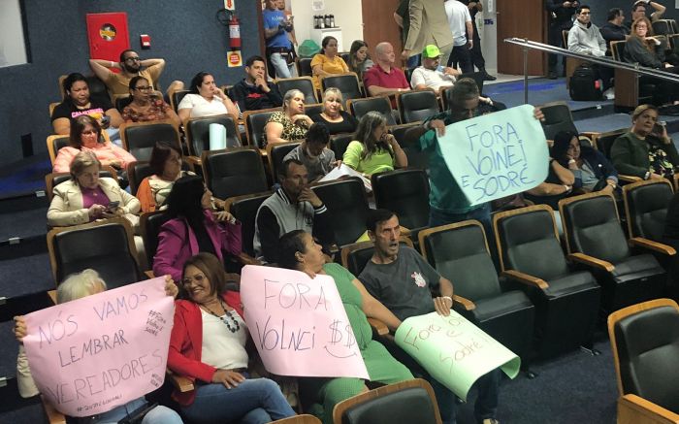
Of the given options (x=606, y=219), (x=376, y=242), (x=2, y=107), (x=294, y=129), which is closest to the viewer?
(x=376, y=242)

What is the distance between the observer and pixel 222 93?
691cm

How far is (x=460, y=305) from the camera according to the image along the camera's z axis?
3811 millimetres

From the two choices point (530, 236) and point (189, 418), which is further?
point (530, 236)

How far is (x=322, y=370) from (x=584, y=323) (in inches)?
72.3

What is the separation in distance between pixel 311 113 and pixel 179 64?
3087 millimetres

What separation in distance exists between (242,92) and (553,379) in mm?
4339

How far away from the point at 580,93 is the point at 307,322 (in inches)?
321

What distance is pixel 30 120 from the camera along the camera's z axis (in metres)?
7.70

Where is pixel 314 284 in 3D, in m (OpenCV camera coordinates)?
(-0.10, 0.30, 3.19)

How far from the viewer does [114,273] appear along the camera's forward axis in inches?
159

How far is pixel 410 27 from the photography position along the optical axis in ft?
28.4

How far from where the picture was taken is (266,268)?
313 cm

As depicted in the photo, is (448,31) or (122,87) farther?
(448,31)

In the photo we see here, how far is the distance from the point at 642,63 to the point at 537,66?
9.82 feet

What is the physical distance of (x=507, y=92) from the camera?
11.1 m

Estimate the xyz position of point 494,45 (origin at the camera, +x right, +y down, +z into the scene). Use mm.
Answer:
(2713, -2925, 13656)

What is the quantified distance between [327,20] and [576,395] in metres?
8.81

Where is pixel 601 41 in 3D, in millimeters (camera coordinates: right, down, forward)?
(3684, -2397, 10938)

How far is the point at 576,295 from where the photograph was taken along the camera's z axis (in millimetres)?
4148

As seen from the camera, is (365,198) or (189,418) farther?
(365,198)

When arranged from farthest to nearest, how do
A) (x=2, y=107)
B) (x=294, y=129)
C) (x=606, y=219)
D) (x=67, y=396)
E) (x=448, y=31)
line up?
(x=448, y=31) → (x=2, y=107) → (x=294, y=129) → (x=606, y=219) → (x=67, y=396)

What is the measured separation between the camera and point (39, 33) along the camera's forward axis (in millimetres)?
7820
